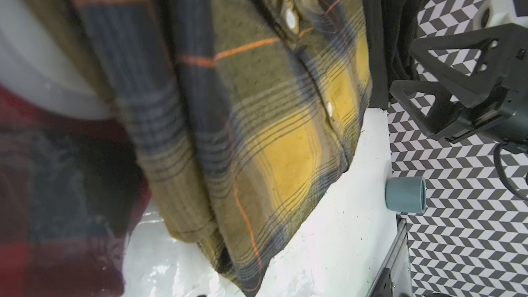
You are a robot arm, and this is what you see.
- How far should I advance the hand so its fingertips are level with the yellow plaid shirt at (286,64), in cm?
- ~9.2 centimetres
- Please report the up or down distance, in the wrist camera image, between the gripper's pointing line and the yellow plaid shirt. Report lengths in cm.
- up by 7.7 centimetres
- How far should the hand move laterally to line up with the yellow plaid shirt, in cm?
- right by 0.4 centimetres
